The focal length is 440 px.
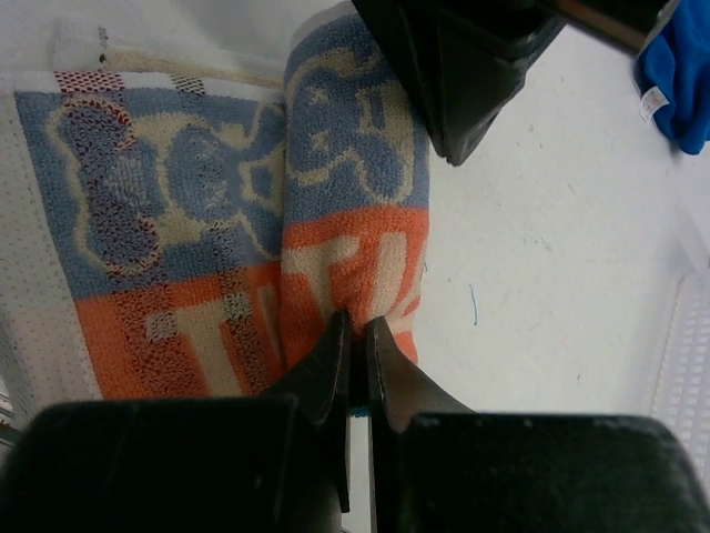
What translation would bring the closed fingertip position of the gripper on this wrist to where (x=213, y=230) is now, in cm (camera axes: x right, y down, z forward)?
(-5.1, -3.3, 0.1)

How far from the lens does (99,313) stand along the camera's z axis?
0.427ft

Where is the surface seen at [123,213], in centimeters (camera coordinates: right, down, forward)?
(-7.5, -1.9, 13.5)

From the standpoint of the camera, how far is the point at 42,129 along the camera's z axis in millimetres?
126

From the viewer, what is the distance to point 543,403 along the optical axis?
29.8 cm

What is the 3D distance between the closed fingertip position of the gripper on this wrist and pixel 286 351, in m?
0.028

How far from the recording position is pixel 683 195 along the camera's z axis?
1.573 feet

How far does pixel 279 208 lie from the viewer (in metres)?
0.169

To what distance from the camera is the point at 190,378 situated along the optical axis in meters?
0.143

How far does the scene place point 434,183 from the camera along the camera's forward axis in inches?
9.34

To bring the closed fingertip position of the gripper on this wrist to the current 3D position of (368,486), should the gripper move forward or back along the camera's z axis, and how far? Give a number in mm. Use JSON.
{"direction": "forward", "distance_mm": 56}

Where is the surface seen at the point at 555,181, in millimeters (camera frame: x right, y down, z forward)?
(138, -66, 314)

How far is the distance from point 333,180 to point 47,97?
0.088m

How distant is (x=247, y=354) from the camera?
6.08 inches

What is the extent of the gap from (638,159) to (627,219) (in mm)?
66

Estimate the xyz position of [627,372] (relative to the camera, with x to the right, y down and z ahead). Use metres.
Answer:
(0.231, 0.087, 0.378)

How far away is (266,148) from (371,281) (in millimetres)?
72

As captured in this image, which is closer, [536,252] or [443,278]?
[443,278]

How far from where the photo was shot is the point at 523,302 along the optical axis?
285mm

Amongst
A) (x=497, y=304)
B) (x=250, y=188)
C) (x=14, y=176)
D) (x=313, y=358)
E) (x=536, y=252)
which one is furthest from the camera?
(x=536, y=252)

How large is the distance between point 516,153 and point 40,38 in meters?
0.251

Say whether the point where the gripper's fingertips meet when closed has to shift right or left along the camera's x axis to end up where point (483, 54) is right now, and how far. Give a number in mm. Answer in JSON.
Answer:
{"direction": "right", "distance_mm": 25}

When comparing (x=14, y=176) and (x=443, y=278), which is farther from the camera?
(x=443, y=278)

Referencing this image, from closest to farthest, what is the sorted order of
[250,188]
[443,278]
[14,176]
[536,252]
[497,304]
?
1. [14,176]
2. [250,188]
3. [443,278]
4. [497,304]
5. [536,252]

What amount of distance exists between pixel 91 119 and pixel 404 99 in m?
0.097

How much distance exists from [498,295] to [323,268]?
0.162m

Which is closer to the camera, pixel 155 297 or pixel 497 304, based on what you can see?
pixel 155 297
